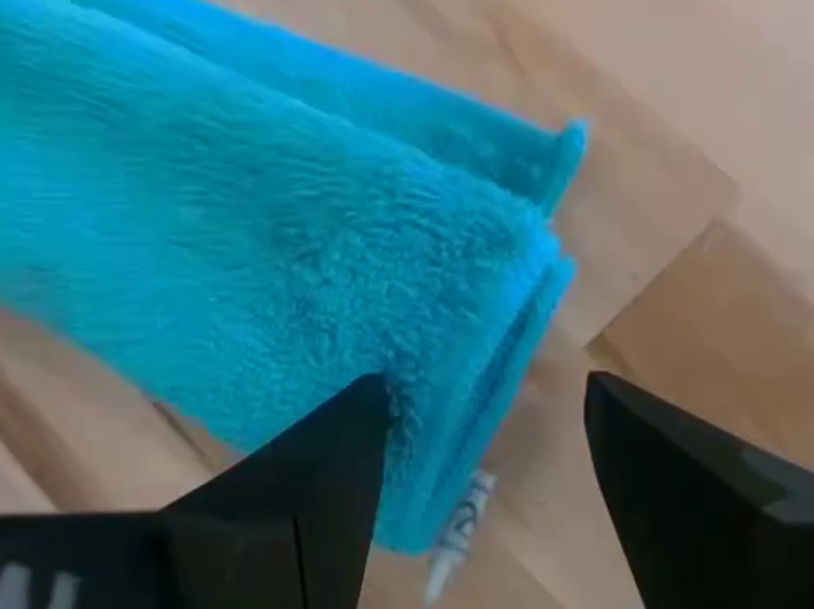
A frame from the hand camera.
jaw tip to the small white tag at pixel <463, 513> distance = 28 millimeters
